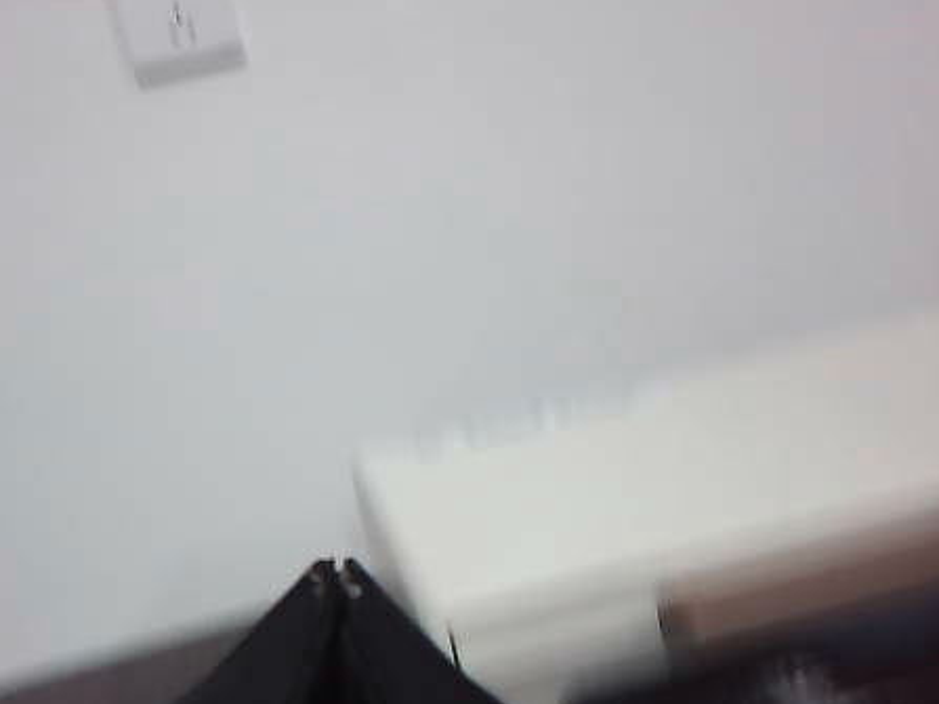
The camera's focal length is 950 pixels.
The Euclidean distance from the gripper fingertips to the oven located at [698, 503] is 29.1 cm.
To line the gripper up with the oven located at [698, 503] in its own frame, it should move 14.2 cm to the right and 10.0 cm down.
